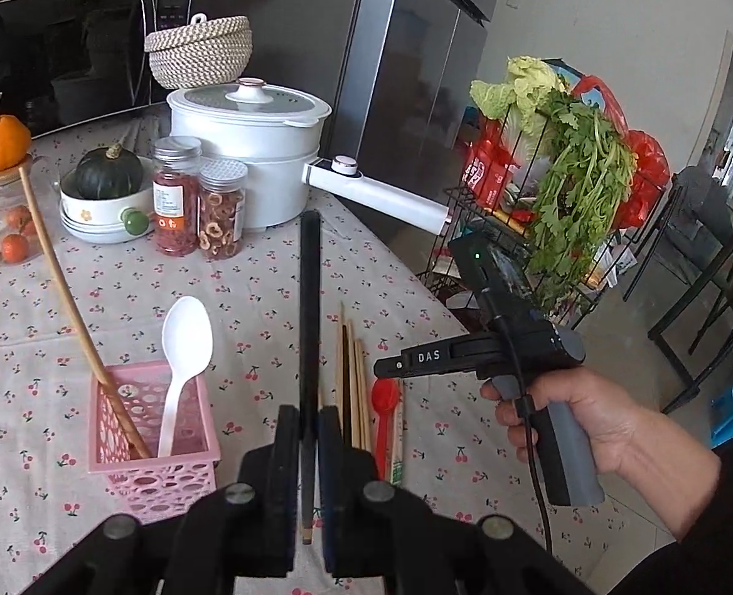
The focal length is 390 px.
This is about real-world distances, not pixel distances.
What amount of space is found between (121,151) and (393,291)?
16.69 inches

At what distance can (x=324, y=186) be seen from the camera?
0.519m

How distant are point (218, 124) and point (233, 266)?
0.596ft

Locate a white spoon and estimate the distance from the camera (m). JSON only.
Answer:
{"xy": [186, 358], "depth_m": 0.215}

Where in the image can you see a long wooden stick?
(72, 308)

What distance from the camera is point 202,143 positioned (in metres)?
0.421

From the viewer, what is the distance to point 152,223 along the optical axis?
446 mm

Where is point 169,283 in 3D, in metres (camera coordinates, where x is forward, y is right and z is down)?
(0.412, -0.230, -0.019)

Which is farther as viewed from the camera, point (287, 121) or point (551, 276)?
point (551, 276)

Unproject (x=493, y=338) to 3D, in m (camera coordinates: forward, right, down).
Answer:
(0.244, 0.084, 0.026)

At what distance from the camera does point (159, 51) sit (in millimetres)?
420

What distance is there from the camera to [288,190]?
51.2 cm

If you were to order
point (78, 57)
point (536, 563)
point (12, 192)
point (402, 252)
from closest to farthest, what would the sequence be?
1. point (536, 563)
2. point (12, 192)
3. point (78, 57)
4. point (402, 252)

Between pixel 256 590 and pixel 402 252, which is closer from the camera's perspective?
pixel 256 590

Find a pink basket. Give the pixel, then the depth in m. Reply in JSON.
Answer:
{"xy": [149, 464], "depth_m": 0.166}

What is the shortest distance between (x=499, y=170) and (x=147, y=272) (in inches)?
19.91

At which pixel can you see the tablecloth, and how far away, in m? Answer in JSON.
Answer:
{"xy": [197, 283], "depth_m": 0.424}

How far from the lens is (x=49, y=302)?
1.073 feet

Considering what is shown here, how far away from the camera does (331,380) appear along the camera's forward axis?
1.230 ft

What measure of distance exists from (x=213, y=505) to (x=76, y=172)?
519 mm

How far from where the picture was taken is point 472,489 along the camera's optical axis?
30.9 centimetres

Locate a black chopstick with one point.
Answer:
[310, 327]
